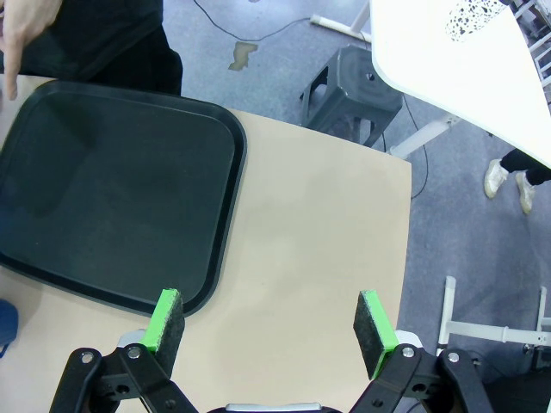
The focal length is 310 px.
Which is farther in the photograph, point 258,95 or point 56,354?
point 258,95

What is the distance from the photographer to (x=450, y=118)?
655mm

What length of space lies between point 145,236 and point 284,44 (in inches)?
54.93

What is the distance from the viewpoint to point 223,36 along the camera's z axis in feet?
4.434

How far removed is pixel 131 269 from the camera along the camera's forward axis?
0.330m

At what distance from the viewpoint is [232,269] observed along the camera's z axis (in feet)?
1.175

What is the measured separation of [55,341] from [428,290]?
1404 mm

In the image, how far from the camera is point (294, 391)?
0.345 meters

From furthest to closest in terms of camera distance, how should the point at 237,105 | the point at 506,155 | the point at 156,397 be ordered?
the point at 506,155 > the point at 237,105 > the point at 156,397

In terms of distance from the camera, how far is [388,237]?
406 mm

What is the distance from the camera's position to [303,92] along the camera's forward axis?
1369mm

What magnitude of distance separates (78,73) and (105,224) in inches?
9.55

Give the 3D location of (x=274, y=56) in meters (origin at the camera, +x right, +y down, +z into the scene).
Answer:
(-0.009, -0.764, 1.382)

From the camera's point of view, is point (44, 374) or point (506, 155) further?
point (506, 155)

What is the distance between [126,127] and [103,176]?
0.069m

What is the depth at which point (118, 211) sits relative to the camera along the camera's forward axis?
0.338 meters

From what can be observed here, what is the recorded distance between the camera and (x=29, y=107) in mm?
327

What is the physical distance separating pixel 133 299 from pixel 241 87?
119.8cm

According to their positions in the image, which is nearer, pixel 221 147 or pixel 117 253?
pixel 117 253

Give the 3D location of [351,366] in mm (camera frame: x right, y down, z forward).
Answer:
(98, 199, 365)

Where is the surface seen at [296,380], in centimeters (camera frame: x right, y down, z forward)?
(2.6, 20.7, 34.9)

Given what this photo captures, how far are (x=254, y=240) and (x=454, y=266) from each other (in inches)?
52.68

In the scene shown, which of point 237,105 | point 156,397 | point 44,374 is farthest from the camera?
point 237,105
